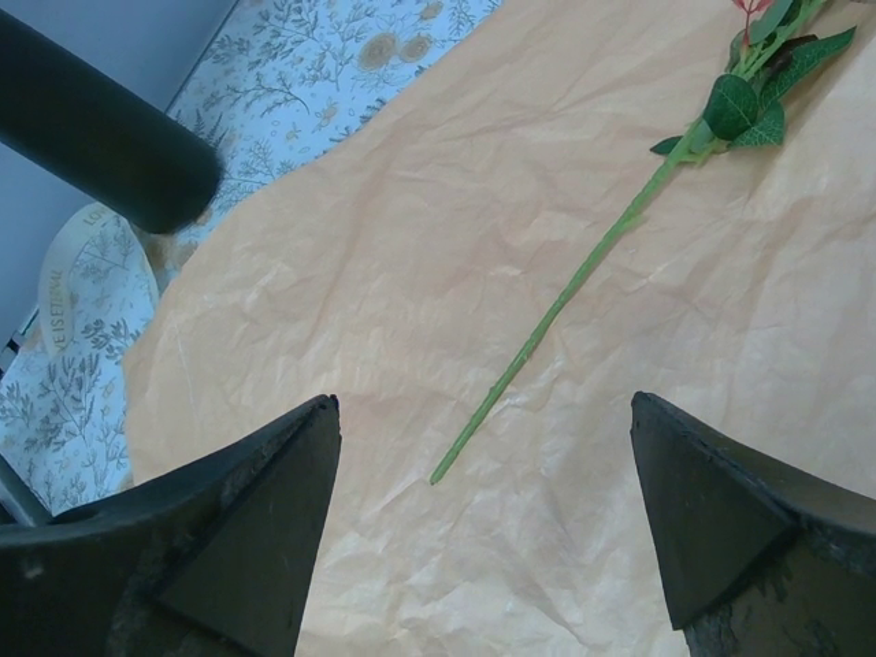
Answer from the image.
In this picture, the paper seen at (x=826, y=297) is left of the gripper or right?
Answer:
Right
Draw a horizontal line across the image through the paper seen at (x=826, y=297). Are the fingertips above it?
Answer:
No
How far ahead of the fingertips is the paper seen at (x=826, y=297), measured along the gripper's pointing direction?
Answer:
9.9 centimetres
